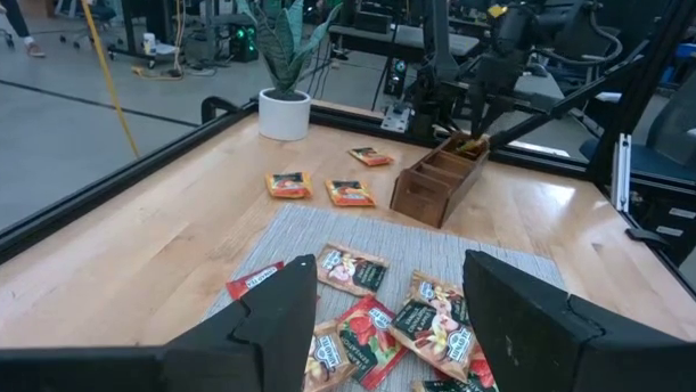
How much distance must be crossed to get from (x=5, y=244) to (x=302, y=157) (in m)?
0.387

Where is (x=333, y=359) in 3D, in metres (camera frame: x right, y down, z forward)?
(-0.011, 0.124, 0.280)

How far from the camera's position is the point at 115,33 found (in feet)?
12.969

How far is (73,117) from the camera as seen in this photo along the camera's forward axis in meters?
2.663

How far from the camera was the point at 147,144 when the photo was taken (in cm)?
244.3

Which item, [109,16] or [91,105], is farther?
[109,16]

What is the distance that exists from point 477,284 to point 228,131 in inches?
25.73

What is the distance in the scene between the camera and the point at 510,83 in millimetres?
534

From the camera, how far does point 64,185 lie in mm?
1918

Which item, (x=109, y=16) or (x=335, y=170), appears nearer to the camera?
(x=335, y=170)

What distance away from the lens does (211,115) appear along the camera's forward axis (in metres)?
0.746

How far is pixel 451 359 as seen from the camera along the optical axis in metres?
0.291

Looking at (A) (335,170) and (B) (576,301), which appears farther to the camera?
(A) (335,170)

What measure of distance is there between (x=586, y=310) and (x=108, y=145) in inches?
110.52

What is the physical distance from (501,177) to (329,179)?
0.328m

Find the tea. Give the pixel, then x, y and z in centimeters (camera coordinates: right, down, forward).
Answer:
[373, 319], at (2.2, 10.8, 32.2)

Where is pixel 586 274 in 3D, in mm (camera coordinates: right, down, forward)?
(293, 96, 446)

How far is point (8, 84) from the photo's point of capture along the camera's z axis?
3.055m
